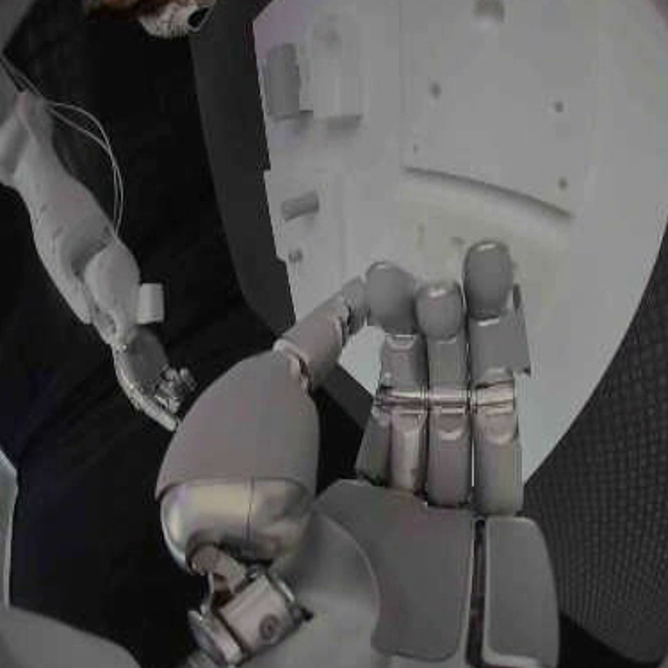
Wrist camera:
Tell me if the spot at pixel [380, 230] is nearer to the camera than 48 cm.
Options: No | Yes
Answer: Yes
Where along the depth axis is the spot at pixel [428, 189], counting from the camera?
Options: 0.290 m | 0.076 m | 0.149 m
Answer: 0.149 m
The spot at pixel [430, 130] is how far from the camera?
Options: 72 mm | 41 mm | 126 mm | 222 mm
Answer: 126 mm
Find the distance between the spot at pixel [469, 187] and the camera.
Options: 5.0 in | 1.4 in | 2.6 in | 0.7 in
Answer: 5.0 in
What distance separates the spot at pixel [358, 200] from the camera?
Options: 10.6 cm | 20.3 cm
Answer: 20.3 cm
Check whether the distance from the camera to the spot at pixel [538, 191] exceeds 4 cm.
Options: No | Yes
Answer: Yes
